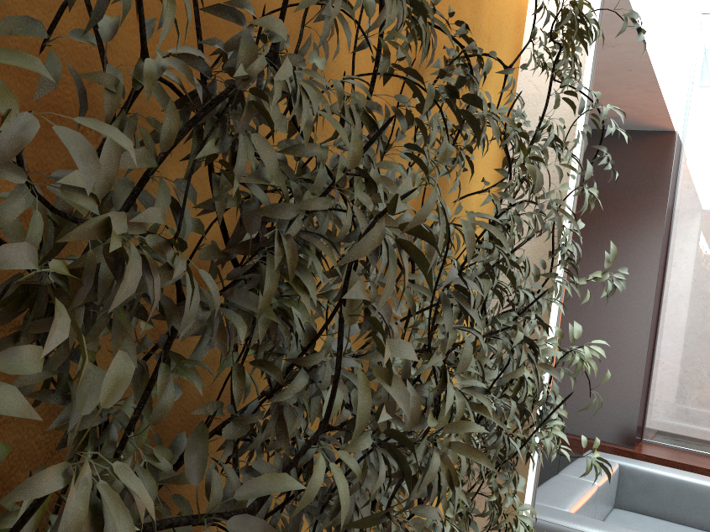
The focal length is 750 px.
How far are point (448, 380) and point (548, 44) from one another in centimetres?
206

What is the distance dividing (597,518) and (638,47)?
8.37 ft

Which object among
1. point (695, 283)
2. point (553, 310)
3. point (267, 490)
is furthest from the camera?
point (695, 283)

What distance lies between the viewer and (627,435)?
5.63m

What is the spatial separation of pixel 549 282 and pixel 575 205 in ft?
1.10

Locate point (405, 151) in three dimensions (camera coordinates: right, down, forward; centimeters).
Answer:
(10, -23, 150)

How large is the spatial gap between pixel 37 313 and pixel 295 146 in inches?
16.9

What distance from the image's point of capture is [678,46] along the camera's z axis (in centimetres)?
521

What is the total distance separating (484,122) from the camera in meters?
1.66

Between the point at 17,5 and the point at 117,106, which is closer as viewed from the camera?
the point at 117,106

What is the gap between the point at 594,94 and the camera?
2557mm

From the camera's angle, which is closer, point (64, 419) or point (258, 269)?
point (64, 419)

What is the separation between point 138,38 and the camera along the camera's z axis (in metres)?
1.17

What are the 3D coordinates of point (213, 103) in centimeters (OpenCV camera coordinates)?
(-18, -20, 93)

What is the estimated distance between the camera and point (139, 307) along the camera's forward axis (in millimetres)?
960

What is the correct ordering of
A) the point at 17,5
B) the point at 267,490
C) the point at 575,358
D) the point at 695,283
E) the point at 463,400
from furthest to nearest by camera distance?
the point at 695,283 → the point at 575,358 → the point at 463,400 → the point at 17,5 → the point at 267,490

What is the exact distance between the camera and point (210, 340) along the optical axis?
0.98m

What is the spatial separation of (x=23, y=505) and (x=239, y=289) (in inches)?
15.0

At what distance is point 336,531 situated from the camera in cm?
116

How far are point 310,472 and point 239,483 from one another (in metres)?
0.24

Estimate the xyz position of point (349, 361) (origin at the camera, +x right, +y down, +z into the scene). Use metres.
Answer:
(-0.01, 0.15, 1.20)

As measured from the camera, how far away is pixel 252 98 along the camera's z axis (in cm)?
95

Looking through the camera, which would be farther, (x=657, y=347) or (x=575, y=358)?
(x=657, y=347)
